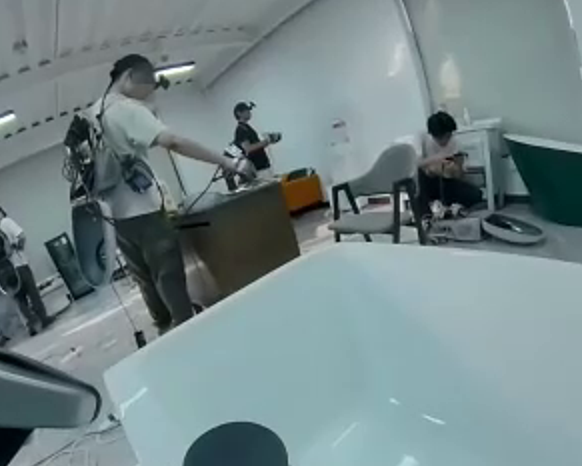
[request] What distance is the surface at (93,123) from the camera at? Report lengths in m. Just the number.
[reply] 1.34
[request] ok so the surface at (473,359) and the surface at (179,297), which one is further away from the camera in this shot
[reply] surface at (179,297)
[request] Please determine whether the surface at (203,329) is closer to the camera than the surface at (319,203). Yes or no?
[reply] yes
[request] how far apart the surface at (319,191) and the surface at (179,297)
Report lengths in m. Just the number.
[reply] 3.47
[request] Compare the depth of the surface at (319,191) and the surface at (421,441); which is closer to the camera?
[reply] surface at (421,441)
[request] Using depth, how far is the surface at (473,359) from the surface at (203,329)? Report lengths in m. Just the number.
[reply] 0.63
[request] how far apart the surface at (421,441) and the surface at (93,123)
Report lengths in m. Just the number.
[reply] 1.83
